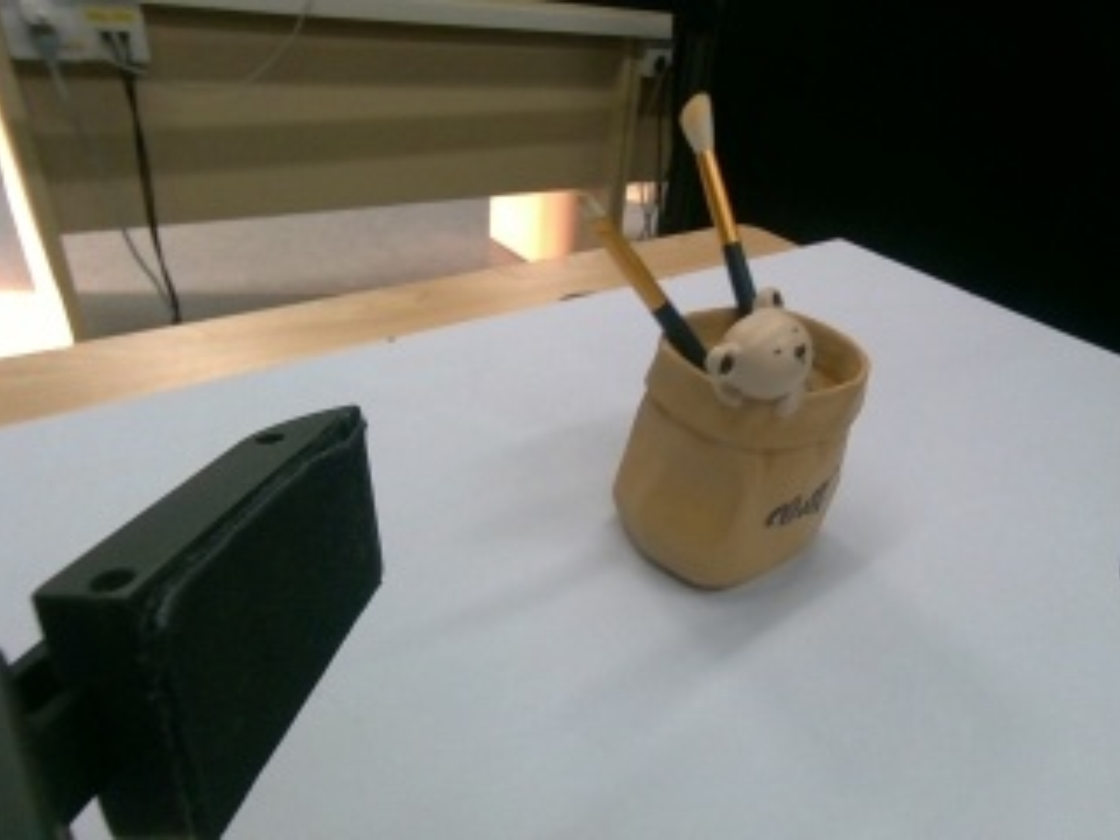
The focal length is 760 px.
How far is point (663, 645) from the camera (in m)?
0.243
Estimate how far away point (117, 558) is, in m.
0.060
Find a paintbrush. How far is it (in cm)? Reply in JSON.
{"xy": [740, 264], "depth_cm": 28.2}
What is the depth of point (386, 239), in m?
2.316
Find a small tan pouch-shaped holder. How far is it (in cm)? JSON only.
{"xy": [729, 467], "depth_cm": 24.1}
